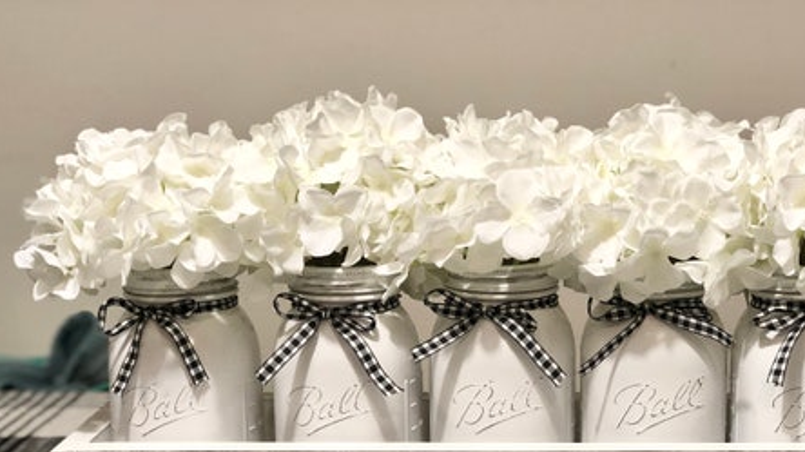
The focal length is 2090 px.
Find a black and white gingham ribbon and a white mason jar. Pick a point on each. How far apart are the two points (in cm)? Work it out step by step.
Black and white gingham ribbon: pixel (501, 318), depth ~ 115.0 cm
White mason jar: pixel (338, 365), depth ~ 116.3 cm
Offset in the image plane ~ 9.4 cm
Depth offset = 116.3 - 115.0 = 1.3 cm
Total distance = sqrt(offset in the image plane**2 + depth offset**2) = sqrt(9.4**2 + 1.3**2) = 9.5 cm
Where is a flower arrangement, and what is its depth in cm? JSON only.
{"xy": [508, 198], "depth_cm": 112.7}
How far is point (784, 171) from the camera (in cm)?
113.1
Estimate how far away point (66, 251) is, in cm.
116.7
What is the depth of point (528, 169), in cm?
113.0
